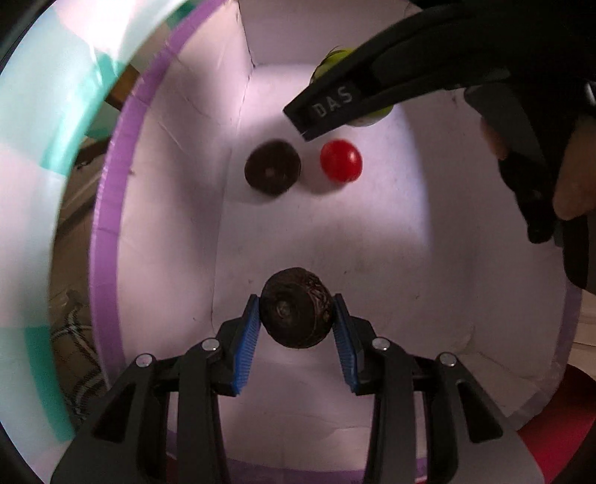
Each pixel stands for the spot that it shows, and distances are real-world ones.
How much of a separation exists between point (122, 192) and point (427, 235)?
0.662ft

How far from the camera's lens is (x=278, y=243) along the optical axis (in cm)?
16.5

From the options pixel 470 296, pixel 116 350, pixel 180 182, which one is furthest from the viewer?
pixel 470 296

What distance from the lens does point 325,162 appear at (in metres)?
0.155

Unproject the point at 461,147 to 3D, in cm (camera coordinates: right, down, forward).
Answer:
(16.9, -10.0, 17.4)

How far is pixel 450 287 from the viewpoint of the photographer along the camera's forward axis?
0.536 feet

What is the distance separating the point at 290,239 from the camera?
165mm

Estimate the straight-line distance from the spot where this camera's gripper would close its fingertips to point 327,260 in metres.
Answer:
0.046

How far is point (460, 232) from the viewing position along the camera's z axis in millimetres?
167

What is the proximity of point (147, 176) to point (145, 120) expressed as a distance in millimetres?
26

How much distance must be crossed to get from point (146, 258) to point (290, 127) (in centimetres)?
15.0

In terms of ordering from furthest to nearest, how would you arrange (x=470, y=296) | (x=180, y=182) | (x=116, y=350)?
(x=470, y=296) > (x=180, y=182) > (x=116, y=350)

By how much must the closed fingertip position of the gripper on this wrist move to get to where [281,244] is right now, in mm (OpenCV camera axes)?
(-10, -36, 34)

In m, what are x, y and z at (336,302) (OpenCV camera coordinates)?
(0.020, 0.029, 0.111)

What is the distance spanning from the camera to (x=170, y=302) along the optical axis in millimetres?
106

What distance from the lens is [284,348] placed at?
155 mm

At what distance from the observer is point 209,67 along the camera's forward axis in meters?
0.110

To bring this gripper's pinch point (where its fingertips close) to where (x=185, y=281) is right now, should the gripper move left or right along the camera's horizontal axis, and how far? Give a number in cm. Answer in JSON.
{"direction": "left", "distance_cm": 6.5}

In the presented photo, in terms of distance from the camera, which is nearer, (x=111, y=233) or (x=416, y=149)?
(x=111, y=233)

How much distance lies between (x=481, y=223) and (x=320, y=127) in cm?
19.3

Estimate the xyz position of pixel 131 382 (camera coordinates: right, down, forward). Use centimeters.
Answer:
(-5.1, 4.2, 4.7)

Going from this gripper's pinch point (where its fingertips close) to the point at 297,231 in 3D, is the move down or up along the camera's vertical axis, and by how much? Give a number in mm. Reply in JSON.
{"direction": "up", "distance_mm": 45}

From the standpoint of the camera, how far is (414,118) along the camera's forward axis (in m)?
0.176

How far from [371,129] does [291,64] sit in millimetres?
108

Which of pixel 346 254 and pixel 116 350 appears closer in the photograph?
pixel 116 350

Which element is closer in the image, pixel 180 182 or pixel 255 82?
pixel 180 182

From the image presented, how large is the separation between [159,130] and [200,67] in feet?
0.191
